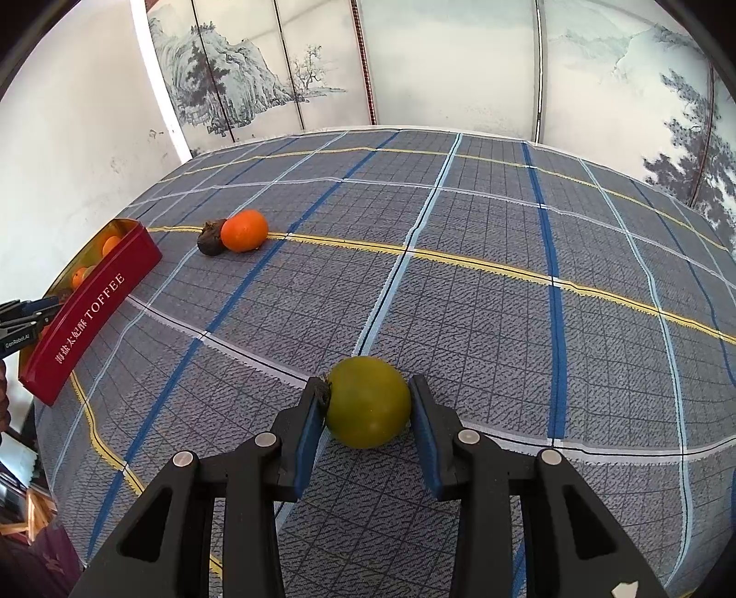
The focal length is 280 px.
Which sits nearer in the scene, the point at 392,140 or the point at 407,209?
the point at 407,209

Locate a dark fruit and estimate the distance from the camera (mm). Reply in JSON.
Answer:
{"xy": [209, 238], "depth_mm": 218}

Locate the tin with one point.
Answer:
(88, 313)

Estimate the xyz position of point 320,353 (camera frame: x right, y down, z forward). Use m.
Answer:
(-0.024, 0.022, 0.149)

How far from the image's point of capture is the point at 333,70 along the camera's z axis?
0.695 m

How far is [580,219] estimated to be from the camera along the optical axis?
0.657 feet

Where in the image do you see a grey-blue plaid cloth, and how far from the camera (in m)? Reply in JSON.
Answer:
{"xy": [506, 322], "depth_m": 0.144}

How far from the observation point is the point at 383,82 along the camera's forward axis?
0.626 metres

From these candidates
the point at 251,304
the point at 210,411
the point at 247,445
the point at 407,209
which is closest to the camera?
the point at 247,445

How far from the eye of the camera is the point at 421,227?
0.689 feet

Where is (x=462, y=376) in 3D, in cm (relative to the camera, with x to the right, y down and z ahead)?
(4.6, 3.1, 12.9)

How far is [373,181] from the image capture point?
27.7 centimetres

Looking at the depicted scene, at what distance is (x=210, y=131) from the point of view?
1220mm

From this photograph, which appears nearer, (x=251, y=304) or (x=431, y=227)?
(x=251, y=304)

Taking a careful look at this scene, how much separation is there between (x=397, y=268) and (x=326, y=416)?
110 mm

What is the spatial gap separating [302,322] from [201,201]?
0.318m

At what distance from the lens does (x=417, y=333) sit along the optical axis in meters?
0.149

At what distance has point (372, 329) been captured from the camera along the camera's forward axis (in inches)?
6.09

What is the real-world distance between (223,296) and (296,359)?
88 mm

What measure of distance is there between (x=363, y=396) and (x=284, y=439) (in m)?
0.032

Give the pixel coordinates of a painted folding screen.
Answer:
(414,65)
